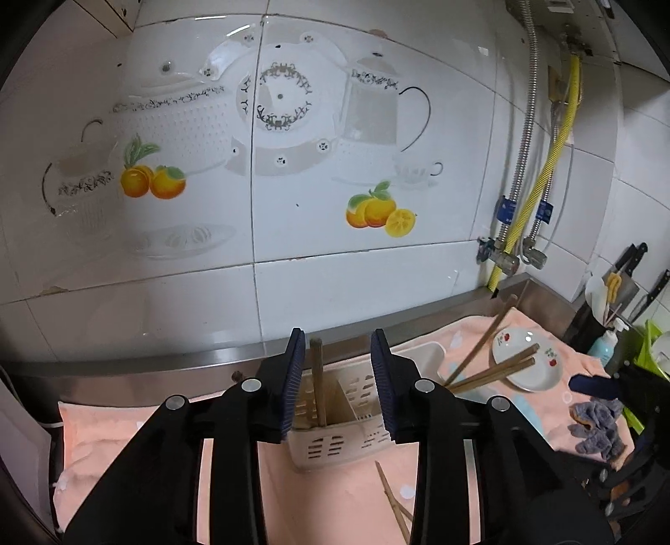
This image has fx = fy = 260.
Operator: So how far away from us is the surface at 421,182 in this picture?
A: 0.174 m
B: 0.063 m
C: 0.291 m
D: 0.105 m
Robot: C
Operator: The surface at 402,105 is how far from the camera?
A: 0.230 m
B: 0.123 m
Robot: A
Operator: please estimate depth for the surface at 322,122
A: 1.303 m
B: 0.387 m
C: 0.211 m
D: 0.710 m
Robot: C
